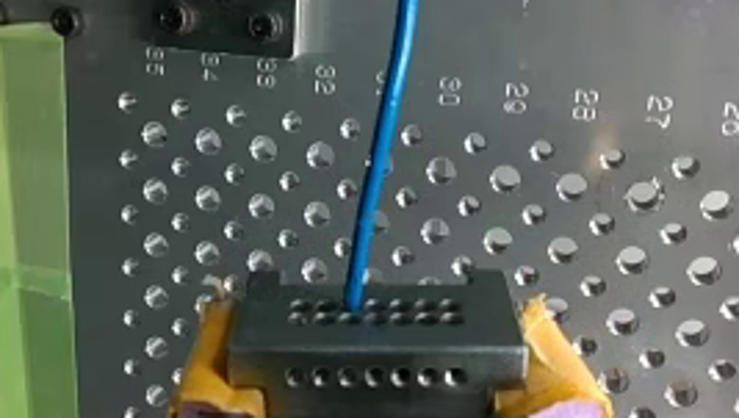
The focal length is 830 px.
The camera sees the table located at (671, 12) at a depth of 23.1 cm.
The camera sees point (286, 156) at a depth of 27.3 cm.
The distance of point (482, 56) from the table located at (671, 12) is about 5.3 cm.
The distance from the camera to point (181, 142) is 28.2 cm.
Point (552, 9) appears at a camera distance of 23.9 cm.
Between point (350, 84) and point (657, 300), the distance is 11.5 cm.
